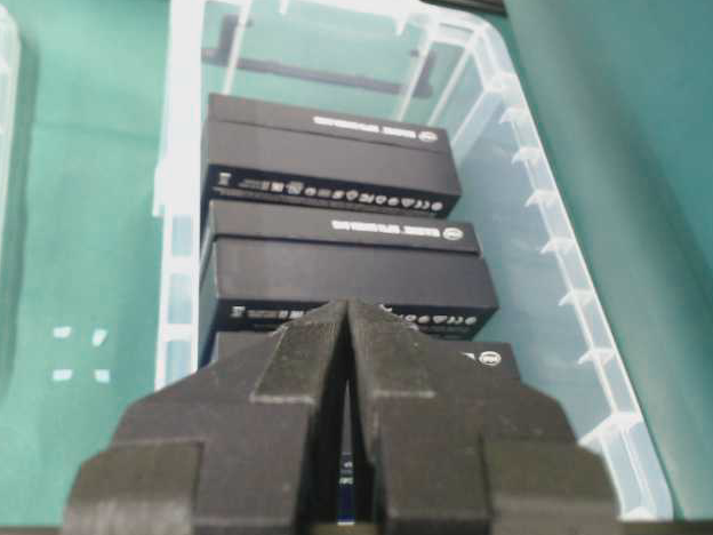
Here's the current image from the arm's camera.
### Where along the depth axis is the spot at pixel (695, 293), counting from the camera?
530 millimeters

### Where along the depth axis is the spot at pixel (632, 431), counting from the camera?
307 millimeters

### Where along the depth axis is the spot at pixel (697, 79), counting from the camera?
555 millimeters

### Where along the depth axis is the spot at pixel (15, 514), counting from the camera?
360 millimeters

### Where along the depth axis is the spot at pixel (350, 56), counting from the camera?
452 millimeters

### Where along the depth axis is the spot at pixel (624, 401), counting from the camera?
312 millimeters

### What distance is the spot at pixel (15, 354) from the camera at?
410 millimeters

### Measure how far the spot at pixel (632, 431) and the spot at pixel (15, 354) are from each other.
321 millimeters

